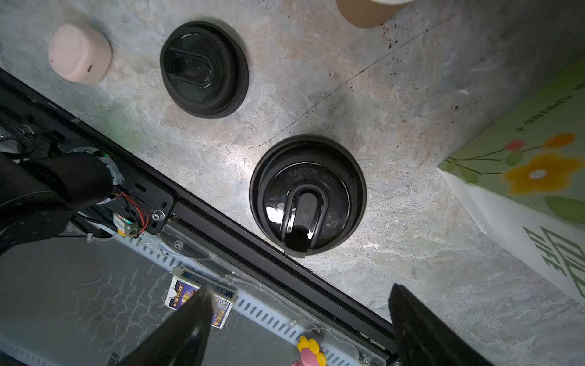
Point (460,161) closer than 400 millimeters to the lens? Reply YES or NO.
YES
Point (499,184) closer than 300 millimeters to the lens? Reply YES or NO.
YES
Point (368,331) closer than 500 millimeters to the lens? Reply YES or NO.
YES
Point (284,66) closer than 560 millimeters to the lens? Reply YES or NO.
YES
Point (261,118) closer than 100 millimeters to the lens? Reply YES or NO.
NO
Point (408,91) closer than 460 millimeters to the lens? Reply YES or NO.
YES
